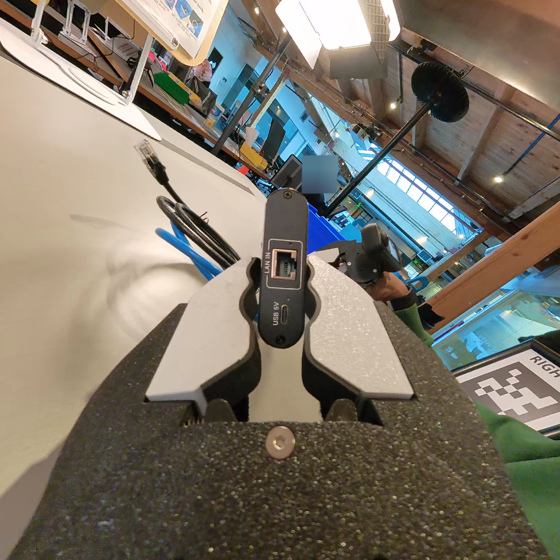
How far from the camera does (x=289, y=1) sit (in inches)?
25.27

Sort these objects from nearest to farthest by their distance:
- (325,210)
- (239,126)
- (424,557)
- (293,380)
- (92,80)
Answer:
(424,557) < (293,380) < (92,80) < (325,210) < (239,126)

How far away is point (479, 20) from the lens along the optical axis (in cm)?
174.0

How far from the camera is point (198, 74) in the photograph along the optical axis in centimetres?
324.1

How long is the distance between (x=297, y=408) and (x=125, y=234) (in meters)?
0.229

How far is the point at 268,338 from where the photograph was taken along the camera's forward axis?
0.114 meters

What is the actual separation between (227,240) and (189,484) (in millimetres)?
364

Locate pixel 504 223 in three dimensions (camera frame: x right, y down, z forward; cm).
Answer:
(459.5, -115.5, 489.0)

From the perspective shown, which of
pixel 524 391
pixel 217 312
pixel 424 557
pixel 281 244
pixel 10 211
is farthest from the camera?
pixel 524 391

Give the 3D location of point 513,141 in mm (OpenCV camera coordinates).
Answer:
(3456, -2052, 3532)

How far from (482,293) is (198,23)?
1860 millimetres

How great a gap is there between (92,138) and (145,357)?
38.4cm

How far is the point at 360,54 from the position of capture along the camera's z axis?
67.0 cm

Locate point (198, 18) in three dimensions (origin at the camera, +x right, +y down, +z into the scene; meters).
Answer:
(-0.166, -0.530, 0.488)

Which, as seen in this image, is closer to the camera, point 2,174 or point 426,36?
point 2,174

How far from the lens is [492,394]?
1.917 ft

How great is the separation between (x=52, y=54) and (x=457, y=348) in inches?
238.14

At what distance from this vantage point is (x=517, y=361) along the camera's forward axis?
2.009ft

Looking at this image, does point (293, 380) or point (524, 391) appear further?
point (524, 391)

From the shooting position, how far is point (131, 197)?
0.927 ft

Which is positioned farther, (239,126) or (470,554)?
(239,126)

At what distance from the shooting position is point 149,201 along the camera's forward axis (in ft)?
0.995

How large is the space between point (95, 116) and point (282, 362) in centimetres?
46.0
